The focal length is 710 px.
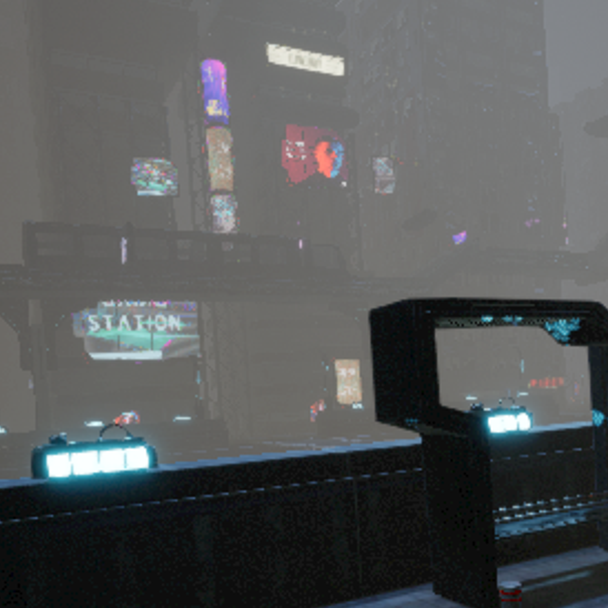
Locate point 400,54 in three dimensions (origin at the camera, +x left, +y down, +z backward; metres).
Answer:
(-10.70, -25.33, -78.53)

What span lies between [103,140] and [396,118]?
102 ft

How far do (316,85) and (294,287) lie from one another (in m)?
25.1

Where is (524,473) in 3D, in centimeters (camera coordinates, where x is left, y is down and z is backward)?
(-348, 266, -1050)

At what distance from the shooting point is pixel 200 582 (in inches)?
332

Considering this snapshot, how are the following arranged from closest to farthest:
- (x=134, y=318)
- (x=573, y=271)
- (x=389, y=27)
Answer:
(x=134, y=318) < (x=573, y=271) < (x=389, y=27)

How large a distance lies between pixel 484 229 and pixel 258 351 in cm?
2800

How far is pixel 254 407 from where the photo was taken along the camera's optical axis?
66715 millimetres

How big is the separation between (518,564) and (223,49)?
6430 cm

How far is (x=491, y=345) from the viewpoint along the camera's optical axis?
72.8 metres

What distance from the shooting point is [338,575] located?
9.10 m

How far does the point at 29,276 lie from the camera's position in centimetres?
4944

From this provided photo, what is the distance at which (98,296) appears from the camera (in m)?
52.9

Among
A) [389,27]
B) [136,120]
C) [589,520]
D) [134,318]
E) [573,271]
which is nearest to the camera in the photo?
[589,520]

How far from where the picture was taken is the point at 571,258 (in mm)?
66664

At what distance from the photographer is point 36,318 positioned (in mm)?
68090

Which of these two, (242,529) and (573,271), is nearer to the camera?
(242,529)

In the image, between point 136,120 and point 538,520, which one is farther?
point 136,120

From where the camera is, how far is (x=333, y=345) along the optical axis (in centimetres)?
6837

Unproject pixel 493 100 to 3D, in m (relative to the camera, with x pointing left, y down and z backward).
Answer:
(-20.67, -21.07, -77.89)

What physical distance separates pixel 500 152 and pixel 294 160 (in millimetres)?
25857

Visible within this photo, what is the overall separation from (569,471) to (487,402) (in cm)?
5223

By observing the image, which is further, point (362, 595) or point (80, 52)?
point (80, 52)
